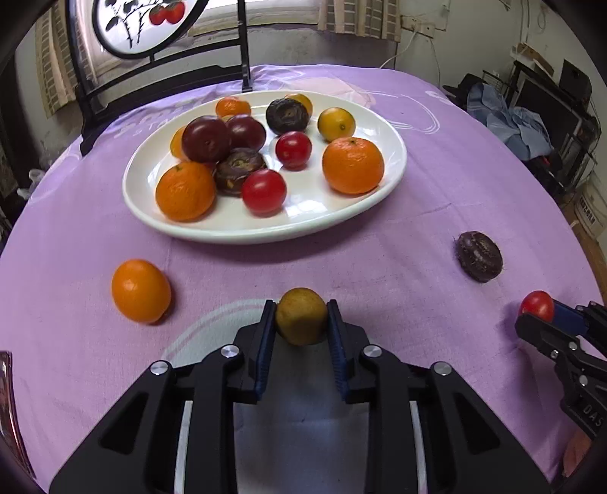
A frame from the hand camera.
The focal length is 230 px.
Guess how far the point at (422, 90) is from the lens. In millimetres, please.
That's 352mm.
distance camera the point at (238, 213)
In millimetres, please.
Roughly 157mm.
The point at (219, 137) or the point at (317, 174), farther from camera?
I think the point at (317, 174).
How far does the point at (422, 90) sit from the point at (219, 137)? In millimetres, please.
About 453mm.
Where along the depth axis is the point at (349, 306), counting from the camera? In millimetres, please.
Its depth is about 129mm.
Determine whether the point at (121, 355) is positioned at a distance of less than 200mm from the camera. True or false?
true
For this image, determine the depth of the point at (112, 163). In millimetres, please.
Estimated at 222mm.
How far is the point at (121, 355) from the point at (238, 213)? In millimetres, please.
Somewhere around 128mm.
